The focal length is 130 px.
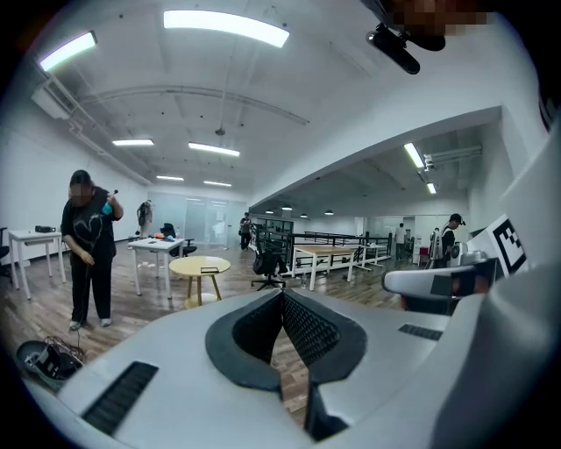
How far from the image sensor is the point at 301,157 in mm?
2593

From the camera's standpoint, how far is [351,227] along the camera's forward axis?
656.5cm

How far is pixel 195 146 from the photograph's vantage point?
2462 mm

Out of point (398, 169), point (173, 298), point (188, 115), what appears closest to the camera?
point (173, 298)

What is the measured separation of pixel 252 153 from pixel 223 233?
390.3 cm

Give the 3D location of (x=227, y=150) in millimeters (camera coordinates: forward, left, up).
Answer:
(2746, 1255, 1710)

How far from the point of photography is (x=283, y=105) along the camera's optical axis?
6.911ft

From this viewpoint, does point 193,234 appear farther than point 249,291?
Yes

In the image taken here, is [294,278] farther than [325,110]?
Yes

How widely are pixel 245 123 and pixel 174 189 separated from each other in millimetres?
4889

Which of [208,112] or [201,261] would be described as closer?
[201,261]

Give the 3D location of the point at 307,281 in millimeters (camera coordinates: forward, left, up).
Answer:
(2680, -556, -1256)

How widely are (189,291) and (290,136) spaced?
12.557 ft

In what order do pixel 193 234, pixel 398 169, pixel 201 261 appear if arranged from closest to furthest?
pixel 201 261
pixel 398 169
pixel 193 234

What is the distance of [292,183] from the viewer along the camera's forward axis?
115.18 inches

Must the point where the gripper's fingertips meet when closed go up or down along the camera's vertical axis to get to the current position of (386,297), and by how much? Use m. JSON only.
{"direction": "down", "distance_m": 1.334}

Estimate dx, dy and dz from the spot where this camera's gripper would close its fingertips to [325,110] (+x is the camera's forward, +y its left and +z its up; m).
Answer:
(1.821, -0.804, 2.118)

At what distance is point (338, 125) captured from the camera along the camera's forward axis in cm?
168.8

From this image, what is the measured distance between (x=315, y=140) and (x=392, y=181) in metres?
4.653

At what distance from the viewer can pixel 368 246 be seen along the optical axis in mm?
3704

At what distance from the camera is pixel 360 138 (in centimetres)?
136.8

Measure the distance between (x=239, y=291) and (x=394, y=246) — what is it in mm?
7490

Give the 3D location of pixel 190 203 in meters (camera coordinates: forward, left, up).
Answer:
(5.526, 4.279, 0.969)

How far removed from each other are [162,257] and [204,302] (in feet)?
9.755

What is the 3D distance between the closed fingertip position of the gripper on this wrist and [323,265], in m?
3.946

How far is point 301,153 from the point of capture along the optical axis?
2.642 m

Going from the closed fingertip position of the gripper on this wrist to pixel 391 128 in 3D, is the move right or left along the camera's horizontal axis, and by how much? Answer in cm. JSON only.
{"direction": "right", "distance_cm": 118.7}
